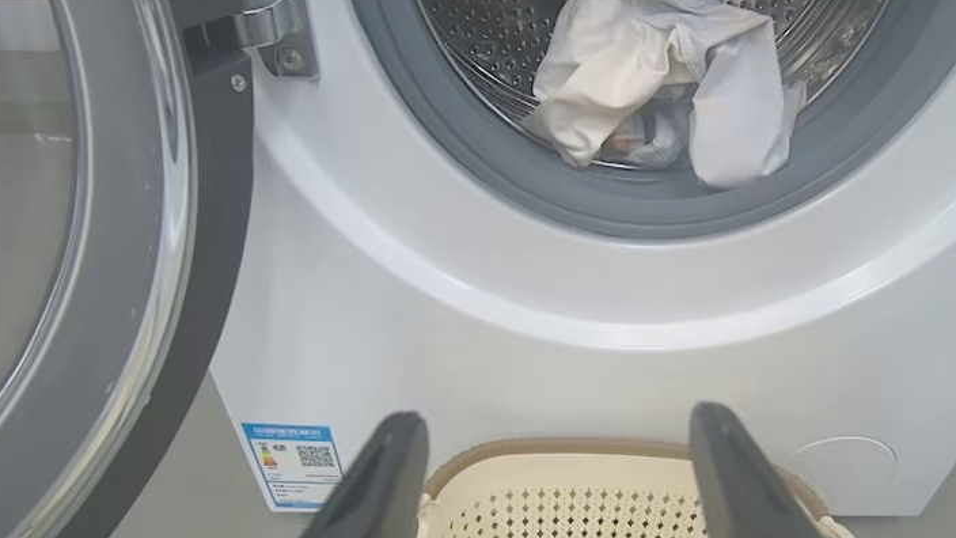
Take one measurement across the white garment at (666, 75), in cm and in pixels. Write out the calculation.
Actual size ≈ 15.2 cm
Edges: (551, 43), (796, 113)
Apparent size = √((796 − 551)² + (113 − 43)²) = 255 px
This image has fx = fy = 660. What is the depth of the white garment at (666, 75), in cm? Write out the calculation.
Depth = focal length × actual size ÷ apparent size = 660 × 15.2 ÷ 255 = 39.3 cm
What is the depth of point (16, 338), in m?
0.220
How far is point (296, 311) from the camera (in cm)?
40.6
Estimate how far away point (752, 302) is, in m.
0.430
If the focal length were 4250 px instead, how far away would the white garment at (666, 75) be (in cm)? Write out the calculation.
Depth = focal length × actual size ÷ apparent size = 4250 × 15.2 ÷ 255 = 253.3 cm
